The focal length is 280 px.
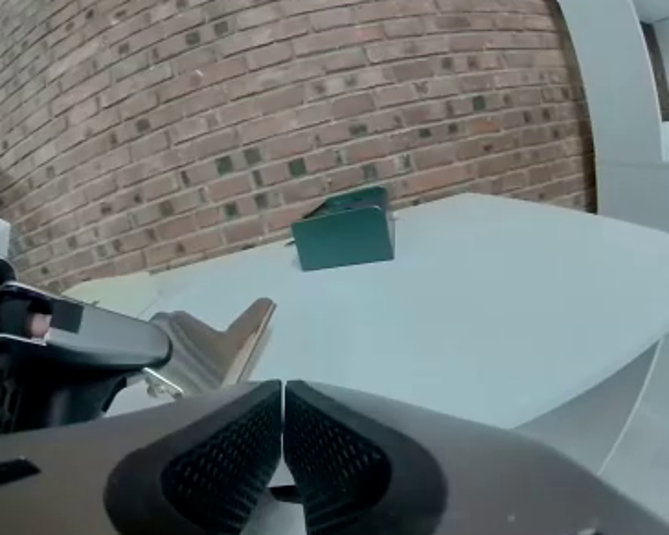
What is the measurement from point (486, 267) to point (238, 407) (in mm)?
321

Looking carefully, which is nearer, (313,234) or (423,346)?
(423,346)

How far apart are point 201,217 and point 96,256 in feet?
1.25

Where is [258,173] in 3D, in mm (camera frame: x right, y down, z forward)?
(-192, -240, 665)

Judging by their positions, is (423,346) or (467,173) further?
(467,173)

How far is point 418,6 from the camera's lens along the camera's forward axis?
574 mm

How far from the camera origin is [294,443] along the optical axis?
101mm

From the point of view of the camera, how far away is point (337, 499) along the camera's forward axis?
78mm

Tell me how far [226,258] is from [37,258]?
71.8 centimetres

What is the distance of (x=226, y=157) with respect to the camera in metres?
0.64

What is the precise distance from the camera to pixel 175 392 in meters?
0.16

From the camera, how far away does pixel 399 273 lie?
36.6 centimetres

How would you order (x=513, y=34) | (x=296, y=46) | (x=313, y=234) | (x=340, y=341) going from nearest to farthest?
(x=340, y=341) → (x=313, y=234) → (x=296, y=46) → (x=513, y=34)

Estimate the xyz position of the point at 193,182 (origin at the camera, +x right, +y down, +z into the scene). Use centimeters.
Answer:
(-36.5, -22.1, 64.5)

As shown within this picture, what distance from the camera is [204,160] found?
2.073 feet

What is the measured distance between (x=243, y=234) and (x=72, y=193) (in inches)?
21.89

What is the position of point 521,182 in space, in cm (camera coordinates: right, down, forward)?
(58.4, -24.7, 77.6)

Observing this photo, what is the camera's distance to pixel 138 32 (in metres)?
0.48

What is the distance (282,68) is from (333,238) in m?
0.50

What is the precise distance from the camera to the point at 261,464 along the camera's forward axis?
0.09 meters

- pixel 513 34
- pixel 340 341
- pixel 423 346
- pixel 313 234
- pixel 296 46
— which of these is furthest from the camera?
pixel 513 34

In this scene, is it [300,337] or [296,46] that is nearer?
[300,337]

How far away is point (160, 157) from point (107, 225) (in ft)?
0.88
